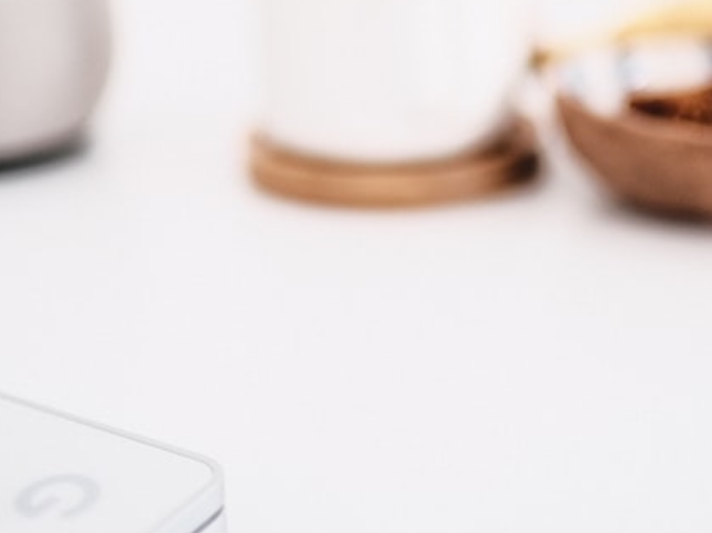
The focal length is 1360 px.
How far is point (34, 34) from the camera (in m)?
0.433
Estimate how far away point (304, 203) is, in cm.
42.9
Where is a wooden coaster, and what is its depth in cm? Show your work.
Pixel: (395, 176)
Endpoints: (253, 179), (537, 166)
Span in the image = sqrt((537 - 253)**2 + (179 - 166)**2) = 284 px
Physical span ~ 8.9 cm
Depth = focal length * physical span / span in the image = 1360 * 8.9 / 284 = 42.6 cm
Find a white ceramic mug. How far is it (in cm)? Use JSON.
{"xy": [390, 17], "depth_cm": 40.2}
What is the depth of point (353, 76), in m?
0.410
